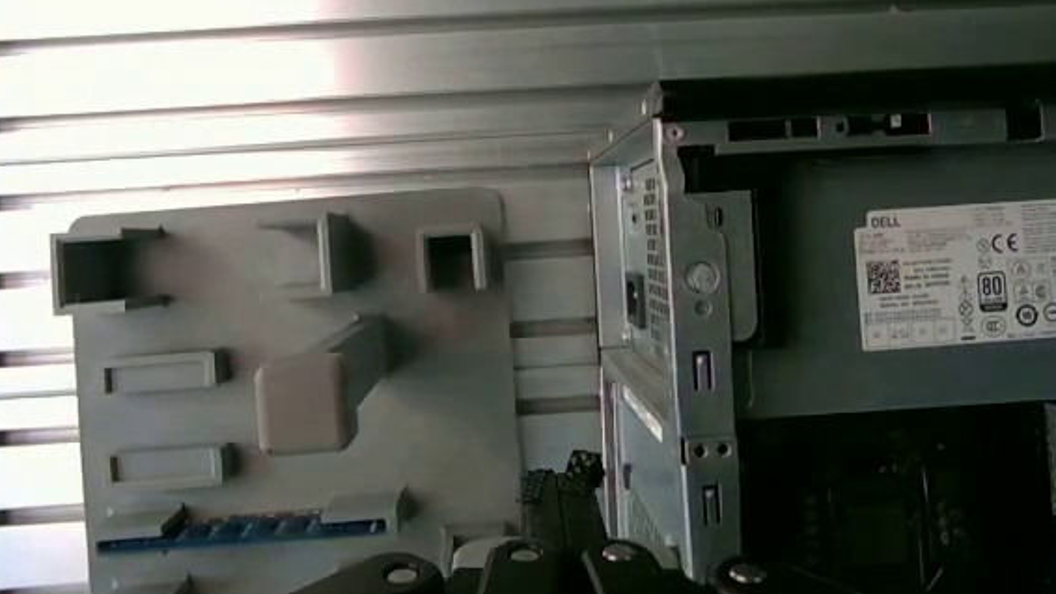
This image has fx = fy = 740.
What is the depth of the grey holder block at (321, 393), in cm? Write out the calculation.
True size ~ 3.2 cm
Opposite edges: (318, 349), (325, 451)
Size in pixels = sqrt((325 - 318)**2 + (451 - 349)**2) = 102 px
Distance from the camera = focal length * true size / size in pixels = 740 * 3.2 / 102 = 23.2 cm
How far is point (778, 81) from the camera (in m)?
0.21
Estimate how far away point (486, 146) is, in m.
0.38
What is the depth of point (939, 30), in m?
0.39
